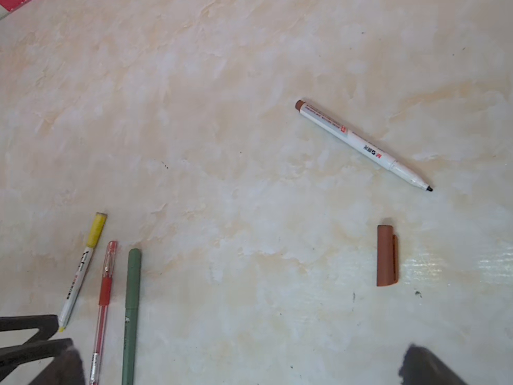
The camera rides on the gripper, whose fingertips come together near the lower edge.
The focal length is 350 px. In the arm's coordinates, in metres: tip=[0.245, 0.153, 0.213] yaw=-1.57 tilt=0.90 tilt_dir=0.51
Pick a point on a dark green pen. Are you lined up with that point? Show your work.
Dark green pen: at (132, 303)
Where the gripper would land if it went straight down: (380, 309)
Error right in the image ≈ -0.251 m
Error up in the image ≈ -0.002 m
Image right, in the arm's axes = (cos(yaw), sin(yaw)) = (cos(-1.57), sin(-1.57)) = (0.001, -1.000)
Image up, in the arm's axes = (-sin(yaw), cos(yaw)) = (1.000, 0.001)
Move = error right · image right + error up · image up = -0.251 · (0.001, -1.000) + (-0.002) · (1.000, 0.001) = (-0.002, 0.251) m
New position = tip + move = (0.245, 0.153) + (-0.002, 0.251) = (0.243, 0.404) m
Distance to move = √((-0.002)² + 0.251²) = 0.251 m
Lined up (within 0.02 m)? 0.251 ≥ 0.02, so no
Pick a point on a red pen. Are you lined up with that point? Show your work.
Red pen: at (111, 249)
Where the gripper would land if it went straight down: (380, 309)
Error right in the image ≈ -0.296 m
Error up in the image ≈ 0.054 m
Image right, in the arm's axes = (cos(yaw), sin(yaw)) = (cos(-1.57), sin(-1.57)) = (0.001, -1.000)
Image up, in the arm's axes = (-sin(yaw), cos(yaw)) = (1.000, 0.001)
Move = error right · image right + error up · image up = -0.296 · (0.001, -1.000) + 0.054 · (1.000, 0.001) = (0.054, 0.296) m
New position = tip + move = (0.245, 0.153) + (0.054, 0.296) = (0.299, 0.449) m
Distance to move = √(0.054² + 0.296²) = 0.301 m
Lined up (within 0.02 m)? 0.301 ≥ 0.02, so no
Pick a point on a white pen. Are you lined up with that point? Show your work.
White pen: at (306, 109)
Where the gripper would land if it went straight down: (380, 309)
Error right in the image ≈ -0.044 m
Error up in the image ≈ 0.158 m
Image right, in the arm's axes = (cos(yaw), sin(yaw)) = (cos(-1.57), sin(-1.57)) = (0.001, -1.000)
Image up, in the arm's axes = (-sin(yaw), cos(yaw)) = (1.000, 0.001)
Move = error right · image right + error up · image up = -0.044 · (0.001, -1.000) + 0.158 · (1.000, 0.001) = (0.158, 0.044) m
New position = tip + move = (0.245, 0.153) + (0.158, 0.044) = (0.403, 0.197) m
Distance to move = √(0.158² + 0.044²) = 0.164 m
Lined up (within 0.02 m)? 0.164 ≥ 0.02, so no
